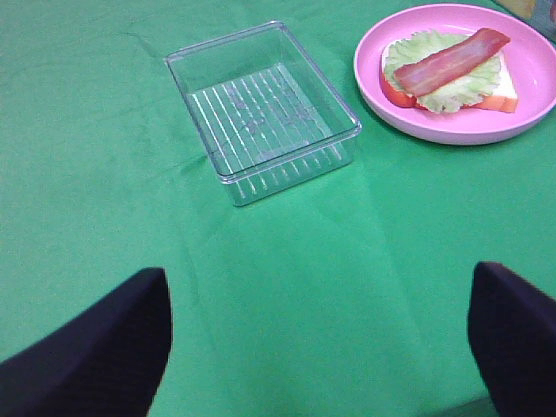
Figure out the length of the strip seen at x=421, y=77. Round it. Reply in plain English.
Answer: Around 12 centimetres, longest side.
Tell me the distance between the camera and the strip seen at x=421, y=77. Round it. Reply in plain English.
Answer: It's about 50 centimetres away.
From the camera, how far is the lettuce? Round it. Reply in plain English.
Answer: Looks like 49 centimetres.
